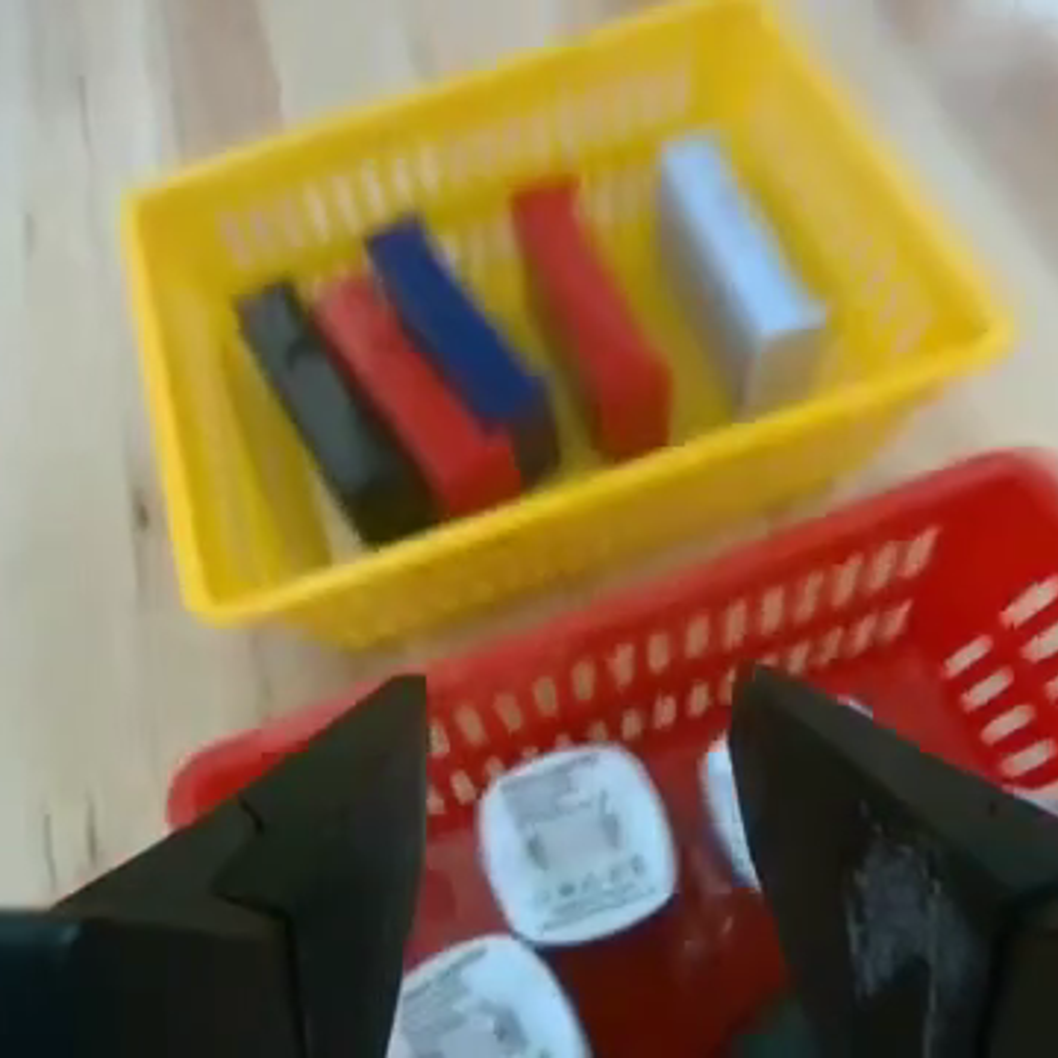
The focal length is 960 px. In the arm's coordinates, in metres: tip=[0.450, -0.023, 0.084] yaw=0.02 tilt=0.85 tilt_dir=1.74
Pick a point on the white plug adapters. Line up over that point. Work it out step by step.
White plug adapters: at (562, 841)
Spot straight below the gripper: (623, 810)
Error right in the image ≈ -0.010 m
Error up in the image ≈ -0.005 m
Image right, in the arm's axes = (cos(yaw), sin(yaw)) = (cos(0.02), sin(0.02)) = (1.000, 0.020)
Image up, in the arm's axes = (-sin(yaw), cos(yaw)) = (-0.020, 1.000)
Move = error right × image right + error up × image up = -0.010 × (1.000, 0.020) + (-0.005) × (-0.020, 1.000) = (-0.010, -0.005) m
Goal = tip + move = (0.450, -0.023) + (-0.010, -0.005) = (0.440, -0.028) m
Length of the move = √((-0.010)² + (-0.005)²) = 0.011 m
Lined up already (within 0.02 m)? 0.011 < 0.02, so yes
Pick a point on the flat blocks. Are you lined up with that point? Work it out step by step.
Flat blocks: at (459, 324)
Spot straight below the gripper: (623, 810)
Error right in the image ≈ -0.029 m
Error up in the image ≈ 0.106 m
Image right, in the arm's axes = (cos(yaw), sin(yaw)) = (cos(0.02), sin(0.02)) = (1.000, 0.020)
Image up, in the arm's axes = (-sin(yaw), cos(yaw)) = (-0.020, 1.000)
Move = error right × image right + error up × image up = -0.029 × (1.000, 0.020) + 0.106 × (-0.020, 1.000) = (-0.031, 0.105) m
Goal = tip + move = (0.450, -0.023) + (-0.031, 0.105) = (0.419, 0.082) m
Length of the move = √((-0.031)² + 0.105²) = 0.109 m
Lined up (within 0.02 m)? 0.109 ≥ 0.02, so no
